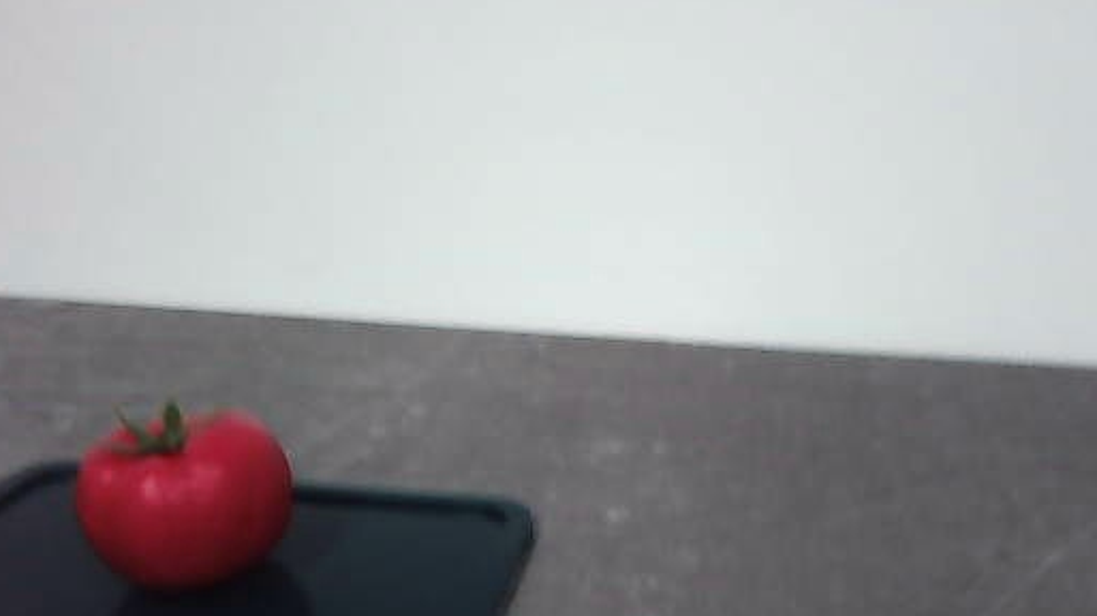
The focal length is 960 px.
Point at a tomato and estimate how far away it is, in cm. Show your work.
Location: (187, 497)
Opposite edges: (183, 413), (183, 587)
Span in pixels = 587 − 413 = 174 px
True span ≈ 7.3 cm
Depth = focal length × true span / span in pixels = 960 × 7.3 / 174 = 40.3 cm
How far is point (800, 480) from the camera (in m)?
0.526
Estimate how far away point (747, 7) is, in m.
0.629
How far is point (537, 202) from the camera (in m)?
0.698
